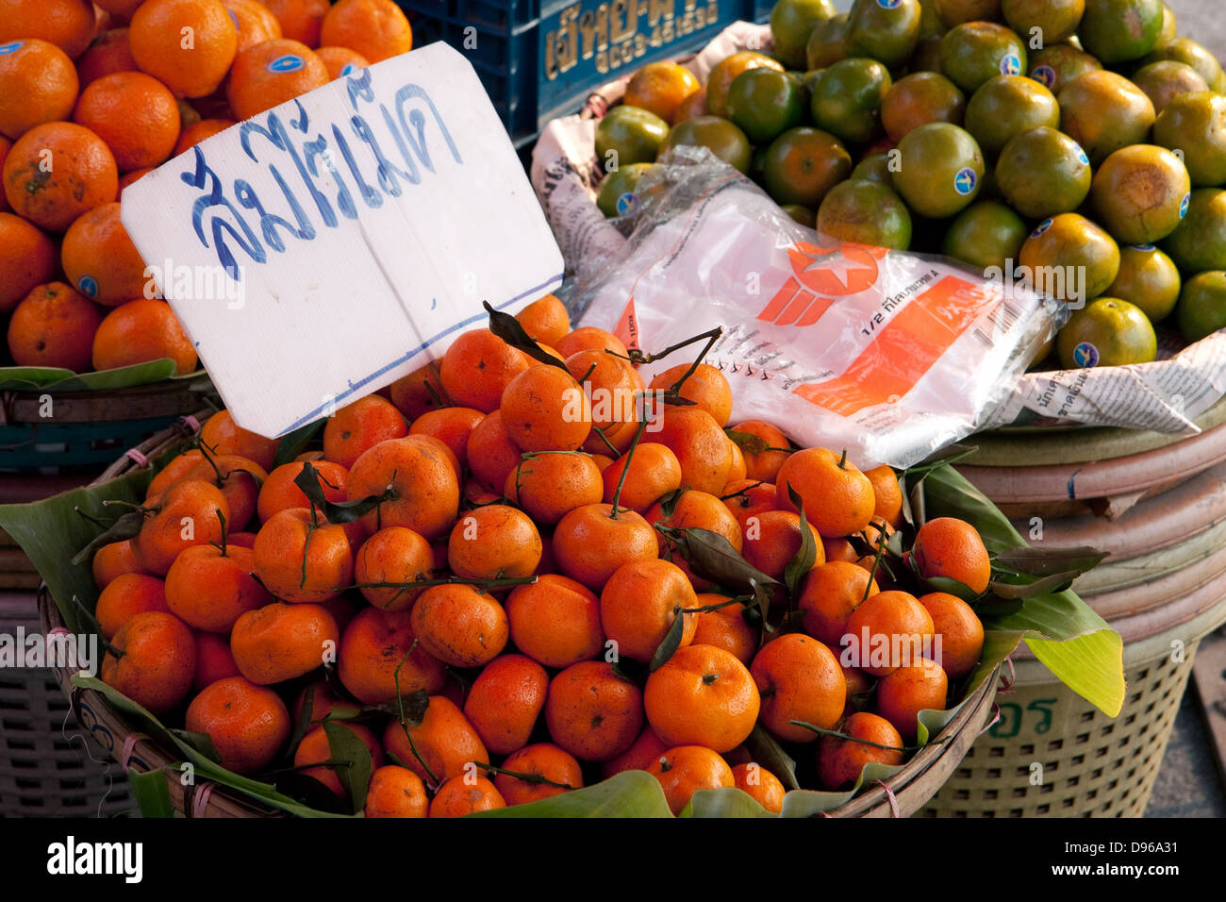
What does the stacked fruit display seen at 536,591 measure lengthwise? 407 millimeters
What's the actual width across the white cardboard sign? 197 millimeters
What's the range from the camera to the clear plastic bag? 1004 millimeters
What length does the woven bamboo basket seen at 238,803 have? 393 millimeters
